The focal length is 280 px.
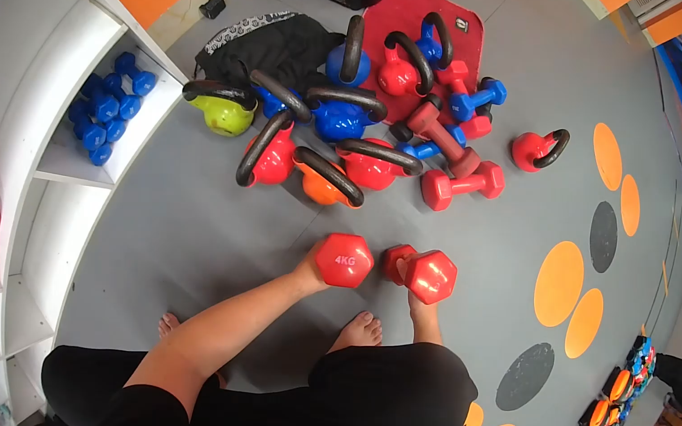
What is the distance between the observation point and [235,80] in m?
0.546

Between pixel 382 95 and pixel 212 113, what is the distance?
15.99 inches

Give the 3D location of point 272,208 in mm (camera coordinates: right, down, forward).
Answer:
(-153, -10, 607)

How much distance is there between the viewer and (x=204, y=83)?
0.449m

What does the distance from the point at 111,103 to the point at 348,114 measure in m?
0.602

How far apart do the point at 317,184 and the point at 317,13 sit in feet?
1.706

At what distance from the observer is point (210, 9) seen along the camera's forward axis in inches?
22.47

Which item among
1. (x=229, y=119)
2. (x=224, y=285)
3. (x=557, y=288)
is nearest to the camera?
(x=229, y=119)

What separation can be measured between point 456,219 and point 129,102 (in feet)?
3.024

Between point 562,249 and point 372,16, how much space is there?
35.51 inches

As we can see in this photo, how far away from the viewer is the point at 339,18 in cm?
64.1

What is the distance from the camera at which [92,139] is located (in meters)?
0.459

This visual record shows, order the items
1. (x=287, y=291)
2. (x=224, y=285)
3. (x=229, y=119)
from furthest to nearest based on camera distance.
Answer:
(x=224, y=285) > (x=229, y=119) > (x=287, y=291)

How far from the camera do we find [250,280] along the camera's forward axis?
0.606 meters

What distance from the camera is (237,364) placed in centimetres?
61.1

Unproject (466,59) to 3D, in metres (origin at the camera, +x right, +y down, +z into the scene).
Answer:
(0.387, -0.471, 0.684)

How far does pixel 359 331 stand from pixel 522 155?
0.622 m

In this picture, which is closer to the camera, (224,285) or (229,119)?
(229,119)

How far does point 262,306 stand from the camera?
0.366 meters

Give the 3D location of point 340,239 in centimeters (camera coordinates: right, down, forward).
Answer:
(-0.1, 4.1, 42.1)

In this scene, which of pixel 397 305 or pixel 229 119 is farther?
pixel 397 305

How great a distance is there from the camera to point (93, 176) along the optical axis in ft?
1.704

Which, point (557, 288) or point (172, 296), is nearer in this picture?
point (172, 296)
